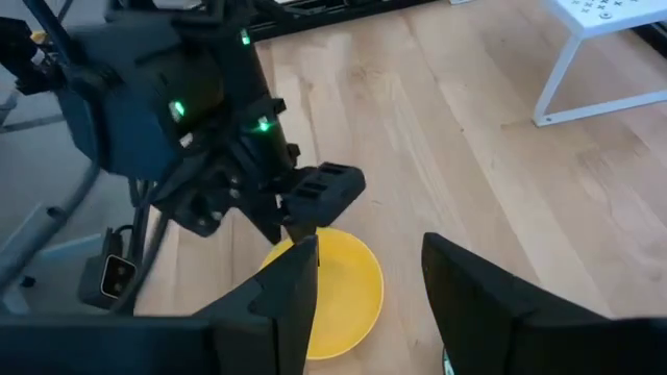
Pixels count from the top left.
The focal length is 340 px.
Operator: At what distance from the camera does the spot at (612, 145) appear in cm?
Robot: 39.5
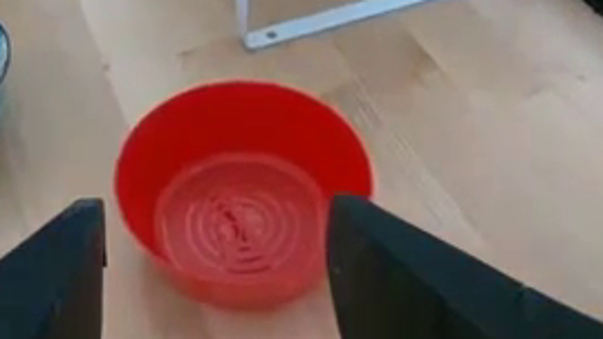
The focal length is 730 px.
Operator: At what distance from the camera does the spot at (386, 66) appear in cm?
Robot: 45.6
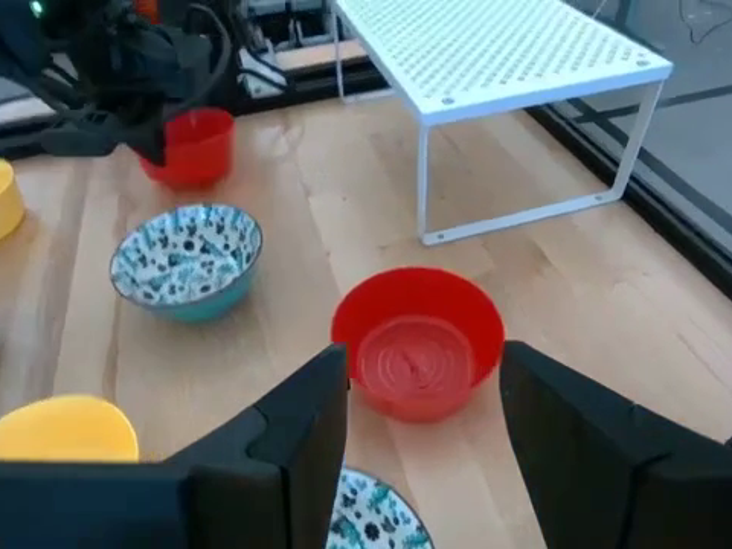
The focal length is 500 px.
Operator: At what distance from the camera does the spot at (677, 104) appear in cm?
Robot: 226.1
